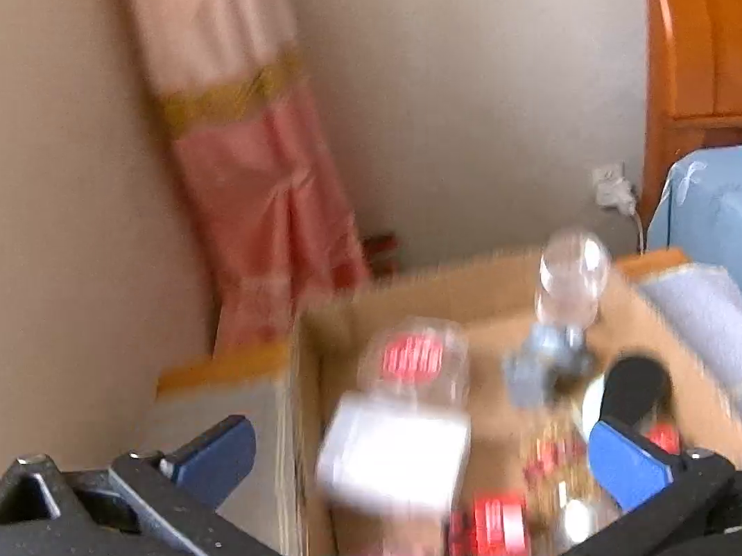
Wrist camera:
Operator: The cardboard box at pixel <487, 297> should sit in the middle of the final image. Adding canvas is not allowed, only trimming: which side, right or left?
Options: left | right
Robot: left
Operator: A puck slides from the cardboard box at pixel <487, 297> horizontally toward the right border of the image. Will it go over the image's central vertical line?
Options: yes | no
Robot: no
